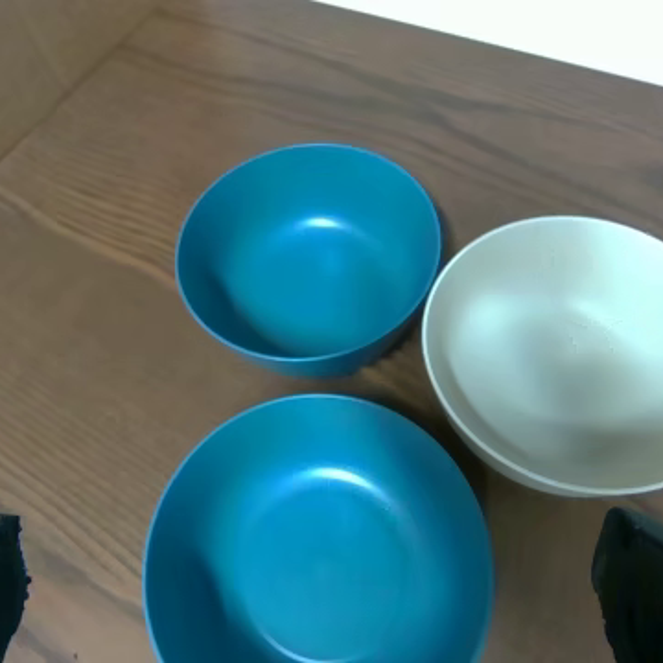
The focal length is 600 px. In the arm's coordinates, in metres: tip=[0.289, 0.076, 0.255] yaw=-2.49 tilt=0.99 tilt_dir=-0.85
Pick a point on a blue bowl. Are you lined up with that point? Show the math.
Blue bowl: pixel (319, 562)
Going straight down, the gripper lands at: (342, 639)
Offset right in the picture ≈ -0.012 m
Offset up in the picture ≈ 0.040 m
Picture right, in the arm's axes = (cos(yaw), sin(yaw)) = (cos(-2.49), sin(-2.49)) = (-0.795, -0.606)
Picture up, in the arm's axes = (-sin(yaw), cos(yaw)) = (0.606, -0.795)
Move = offset right × picture right + offset up × picture up = -0.012 × (-0.795, -0.606) + 0.040 × (0.606, -0.795) = (0.034, -0.025) m
Goal = tip + move = (0.289, 0.076) + (0.034, -0.025) = (0.323, 0.051) m
Distance to move = √(0.034² + (-0.025)²) = 0.042 m
Lined up (within 0.02 m)? 0.042 ≥ 0.02, so no
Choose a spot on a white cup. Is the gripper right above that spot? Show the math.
White cup: pixel (590, 360)
Going straight down, the gripper lands at: (342, 639)
Offset right in the picture ≈ 0.163 m
Offset up in the picture ≈ 0.161 m
Picture right, in the arm's axes = (cos(yaw), sin(yaw)) = (cos(-2.49), sin(-2.49)) = (-0.795, -0.606)
Picture up, in the arm's axes = (-sin(yaw), cos(yaw)) = (0.606, -0.795)
Move = offset right × picture right + offset up × picture up = 0.163 × (-0.795, -0.606) + 0.161 × (0.606, -0.795) = (-0.032, -0.227) m
Goal = tip + move = (0.289, 0.076) + (-0.032, -0.227) = (0.257, -0.151) m
Distance to move = √((-0.032)² + (-0.227)²) = 0.229 m
Lined up (within 0.02 m)? 0.229 ≥ 0.02, so no
